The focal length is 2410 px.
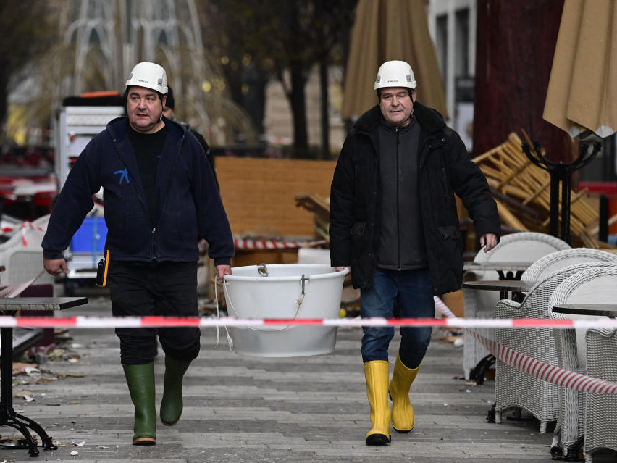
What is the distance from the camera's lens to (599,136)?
14.7m

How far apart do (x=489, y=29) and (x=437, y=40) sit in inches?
985

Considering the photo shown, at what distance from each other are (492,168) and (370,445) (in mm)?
11762

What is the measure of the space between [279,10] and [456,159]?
51.7 m

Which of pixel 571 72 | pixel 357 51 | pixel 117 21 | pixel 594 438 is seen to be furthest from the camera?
pixel 117 21

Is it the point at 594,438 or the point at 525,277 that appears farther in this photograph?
the point at 525,277

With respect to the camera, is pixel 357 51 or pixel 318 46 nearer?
pixel 357 51

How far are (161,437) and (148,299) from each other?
849 mm

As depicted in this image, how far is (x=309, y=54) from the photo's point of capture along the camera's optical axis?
60969 mm

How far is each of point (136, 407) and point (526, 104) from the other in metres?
12.6

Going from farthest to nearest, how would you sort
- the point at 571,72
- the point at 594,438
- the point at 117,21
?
the point at 117,21 > the point at 571,72 > the point at 594,438

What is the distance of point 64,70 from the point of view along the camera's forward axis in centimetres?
7410

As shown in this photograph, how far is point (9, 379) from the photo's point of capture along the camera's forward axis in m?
12.6

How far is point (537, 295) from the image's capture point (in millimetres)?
13107

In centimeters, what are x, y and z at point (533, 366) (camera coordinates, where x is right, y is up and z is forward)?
(118, -71, 1268)

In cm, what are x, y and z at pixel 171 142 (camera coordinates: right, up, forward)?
(-74, 48, 1305)

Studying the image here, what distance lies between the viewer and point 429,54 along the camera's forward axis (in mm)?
25787

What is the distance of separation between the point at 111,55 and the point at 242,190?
4674 centimetres

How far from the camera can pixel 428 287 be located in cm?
1326

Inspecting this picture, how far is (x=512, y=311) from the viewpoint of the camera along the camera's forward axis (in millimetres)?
13880

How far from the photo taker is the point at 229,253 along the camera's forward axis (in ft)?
43.4

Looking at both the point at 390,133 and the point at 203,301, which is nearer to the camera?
the point at 390,133

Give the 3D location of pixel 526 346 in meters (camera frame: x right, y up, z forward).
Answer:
(1.22, -0.65, 13.50)
